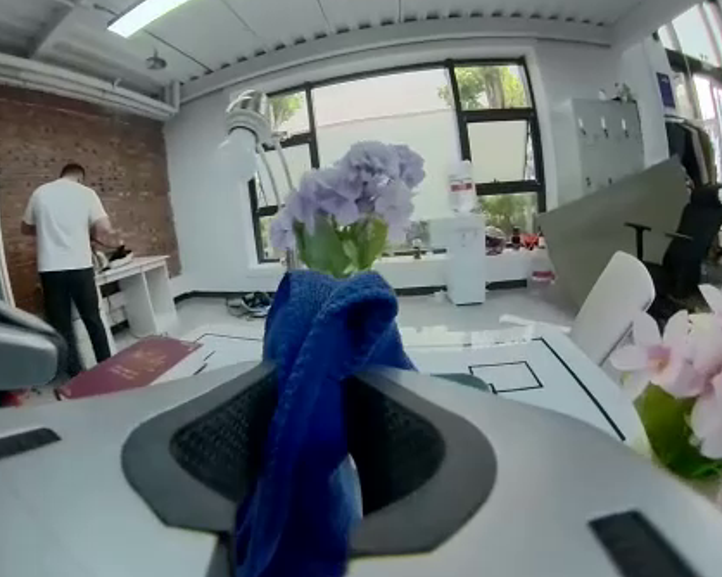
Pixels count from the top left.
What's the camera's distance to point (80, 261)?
Approximately 1.143 metres.
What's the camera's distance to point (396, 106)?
Approximately 2.546 metres.
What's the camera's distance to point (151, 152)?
Approximately 2.355 metres.
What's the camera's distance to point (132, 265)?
Approximately 1.918 metres.
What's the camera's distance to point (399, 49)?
Approximately 2.050 metres.
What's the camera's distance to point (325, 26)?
Approximately 1.779 metres.
